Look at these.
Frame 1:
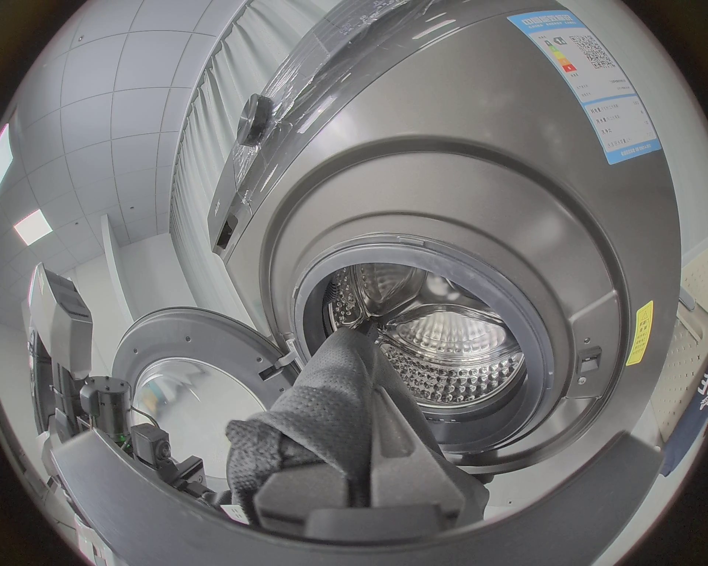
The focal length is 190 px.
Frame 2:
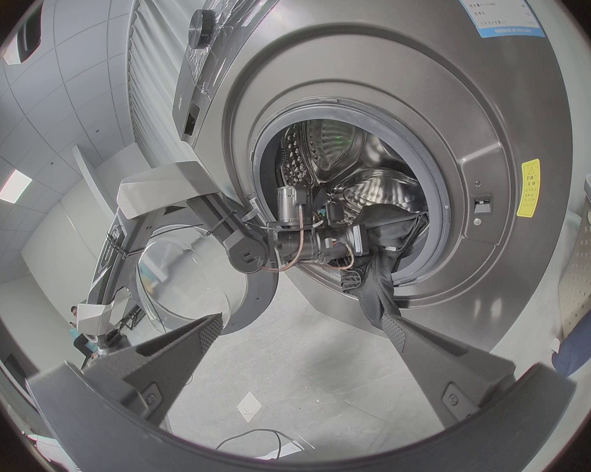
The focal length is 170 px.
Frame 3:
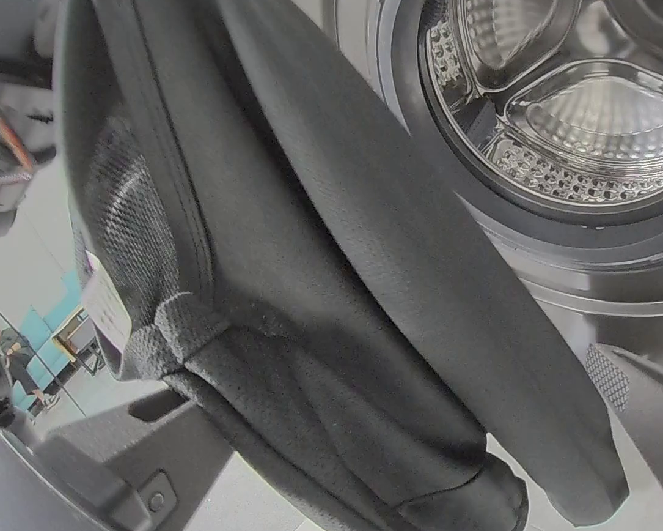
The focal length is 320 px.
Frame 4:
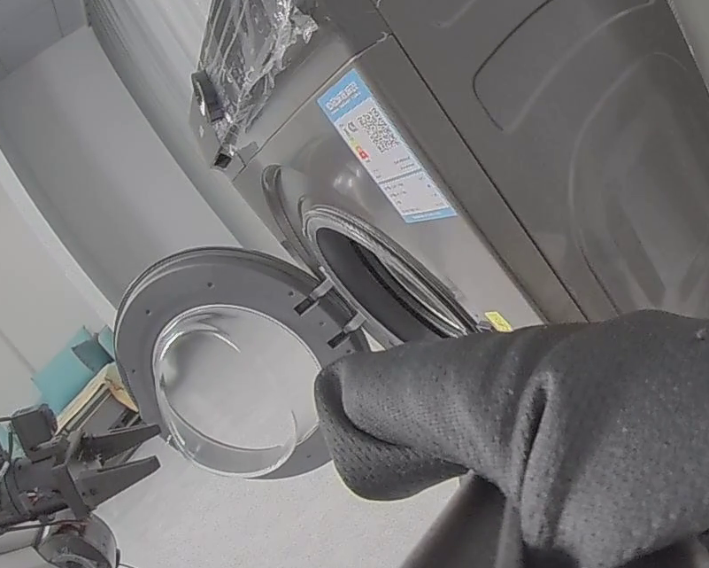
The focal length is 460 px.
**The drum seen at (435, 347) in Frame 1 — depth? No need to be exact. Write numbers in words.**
Forty-eight centimetres.

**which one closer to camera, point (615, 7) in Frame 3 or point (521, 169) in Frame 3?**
Point (615, 7) in Frame 3.

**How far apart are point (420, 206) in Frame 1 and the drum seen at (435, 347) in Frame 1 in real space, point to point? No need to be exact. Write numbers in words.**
Forty-six centimetres.

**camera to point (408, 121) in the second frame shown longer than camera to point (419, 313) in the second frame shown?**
No.

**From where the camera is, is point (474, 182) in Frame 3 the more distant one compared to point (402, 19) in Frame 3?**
Yes.

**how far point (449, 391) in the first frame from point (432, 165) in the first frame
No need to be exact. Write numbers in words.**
Forty-five centimetres.

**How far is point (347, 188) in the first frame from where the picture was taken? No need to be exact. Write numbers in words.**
Fifteen centimetres.

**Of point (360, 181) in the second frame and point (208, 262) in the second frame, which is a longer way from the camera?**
Point (360, 181) in the second frame.

